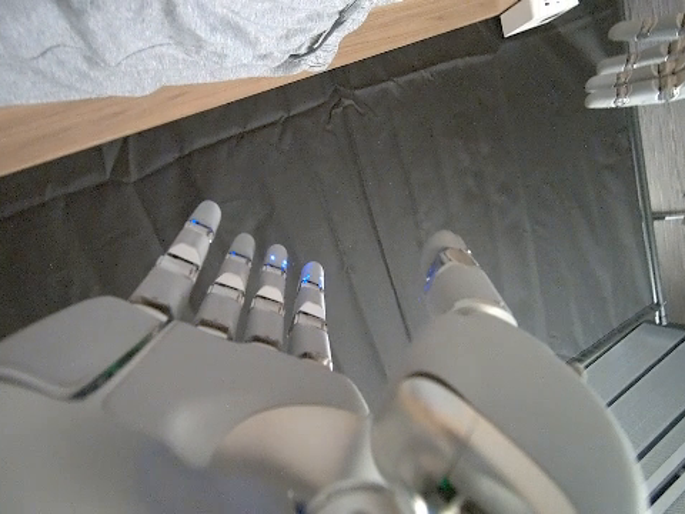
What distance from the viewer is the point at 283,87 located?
558 millimetres

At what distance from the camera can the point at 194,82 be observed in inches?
14.45

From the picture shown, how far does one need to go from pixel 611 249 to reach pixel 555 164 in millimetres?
297

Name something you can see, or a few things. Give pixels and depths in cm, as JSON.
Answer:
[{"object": "shorts", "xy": [86, 52], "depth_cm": 22.6}]

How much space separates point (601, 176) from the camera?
960 mm

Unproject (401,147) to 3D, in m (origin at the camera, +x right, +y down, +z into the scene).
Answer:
(0.113, -0.204, 0.676)

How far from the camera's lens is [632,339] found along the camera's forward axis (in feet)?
3.305

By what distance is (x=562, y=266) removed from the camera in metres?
0.907

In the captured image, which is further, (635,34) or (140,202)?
(140,202)

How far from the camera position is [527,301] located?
852mm

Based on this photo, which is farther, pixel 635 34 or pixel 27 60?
pixel 635 34

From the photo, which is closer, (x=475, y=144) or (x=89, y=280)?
(x=89, y=280)

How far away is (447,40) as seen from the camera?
0.727 m

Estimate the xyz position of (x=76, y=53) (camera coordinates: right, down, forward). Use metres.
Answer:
(-0.211, -0.149, 0.223)

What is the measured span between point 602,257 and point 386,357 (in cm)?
69.7

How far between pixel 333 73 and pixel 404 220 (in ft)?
0.975

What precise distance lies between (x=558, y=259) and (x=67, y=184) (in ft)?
3.486

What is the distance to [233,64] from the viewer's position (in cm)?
33.8
